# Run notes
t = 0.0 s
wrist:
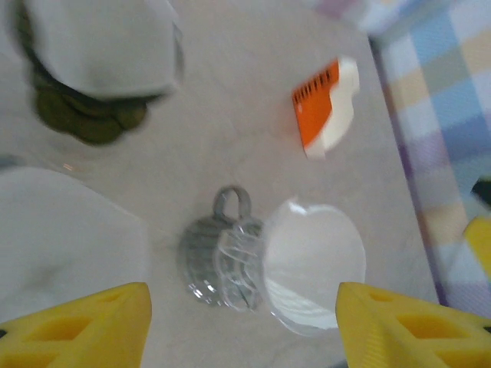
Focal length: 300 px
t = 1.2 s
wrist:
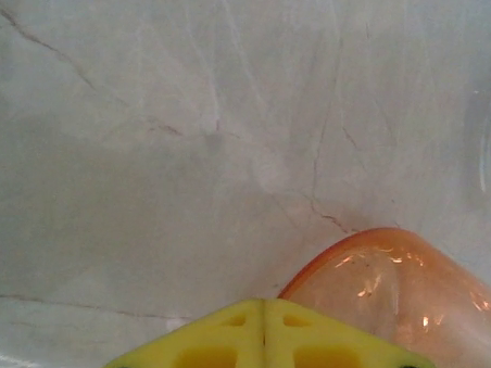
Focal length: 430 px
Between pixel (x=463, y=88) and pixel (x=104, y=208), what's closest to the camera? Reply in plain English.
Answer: Closer: pixel (x=104, y=208)
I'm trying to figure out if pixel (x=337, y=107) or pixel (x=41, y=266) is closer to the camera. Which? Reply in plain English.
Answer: Pixel (x=41, y=266) is nearer.
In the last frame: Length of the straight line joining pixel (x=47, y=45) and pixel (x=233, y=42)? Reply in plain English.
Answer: Estimated: 0.045 m.
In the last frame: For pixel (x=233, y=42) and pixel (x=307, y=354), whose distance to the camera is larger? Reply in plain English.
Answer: Pixel (x=233, y=42), by depth.
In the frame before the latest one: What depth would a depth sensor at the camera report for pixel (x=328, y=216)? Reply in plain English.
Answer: Around 0.257 m.
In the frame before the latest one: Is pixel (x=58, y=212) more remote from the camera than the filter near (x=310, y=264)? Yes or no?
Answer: No
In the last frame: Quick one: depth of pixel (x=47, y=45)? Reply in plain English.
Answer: It's roughly 0.086 m from the lens.
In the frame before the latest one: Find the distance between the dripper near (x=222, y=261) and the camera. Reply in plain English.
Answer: 0.282 m or so.
